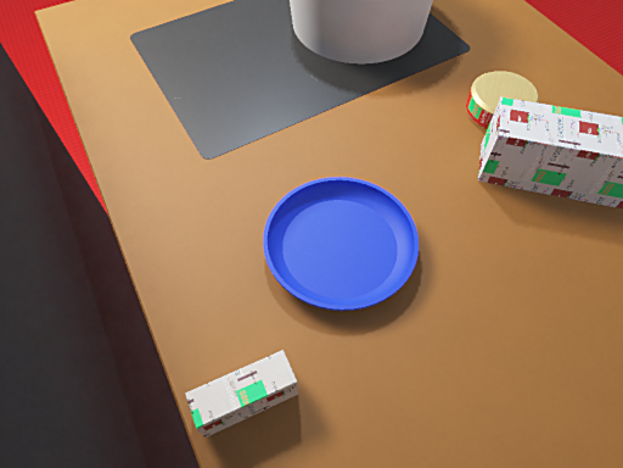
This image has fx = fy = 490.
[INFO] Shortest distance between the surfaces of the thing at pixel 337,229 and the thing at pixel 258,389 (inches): 2.3
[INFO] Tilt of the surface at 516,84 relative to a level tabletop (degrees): 0
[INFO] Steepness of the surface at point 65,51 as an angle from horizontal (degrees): 0
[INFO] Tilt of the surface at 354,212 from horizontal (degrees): 0
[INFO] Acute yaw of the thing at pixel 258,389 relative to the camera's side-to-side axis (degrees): 25
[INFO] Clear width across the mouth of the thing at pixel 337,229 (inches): 6.2
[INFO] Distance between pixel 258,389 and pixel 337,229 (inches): 8.0
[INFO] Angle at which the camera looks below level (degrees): 57
